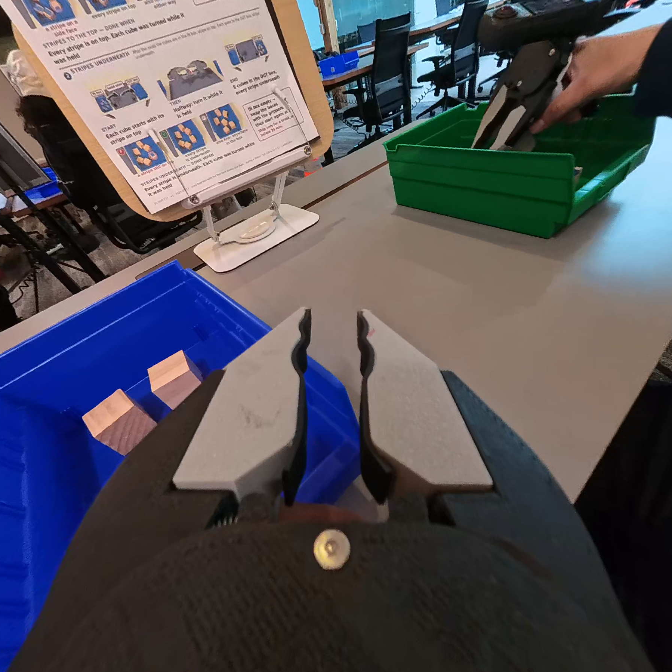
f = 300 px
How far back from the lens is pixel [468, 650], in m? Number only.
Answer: 0.040
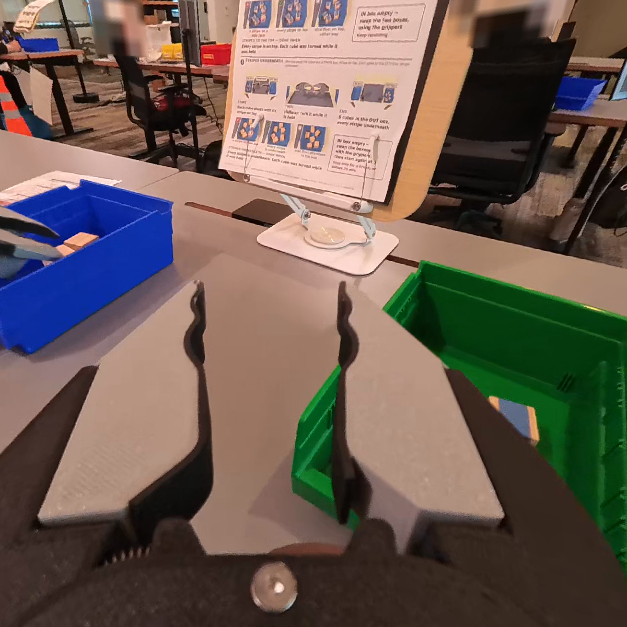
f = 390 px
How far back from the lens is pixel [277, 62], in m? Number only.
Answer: 0.549
